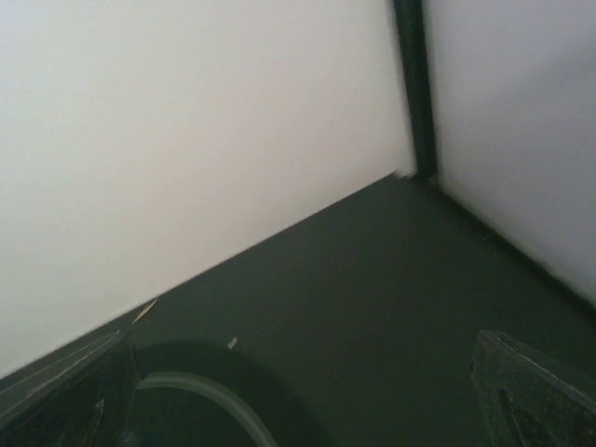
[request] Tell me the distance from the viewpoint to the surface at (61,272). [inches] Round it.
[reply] approx. 18 in
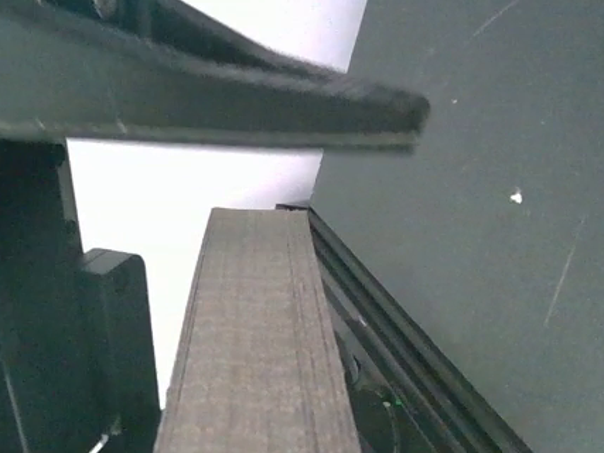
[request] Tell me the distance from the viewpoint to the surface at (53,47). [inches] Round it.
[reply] approx. 3 in
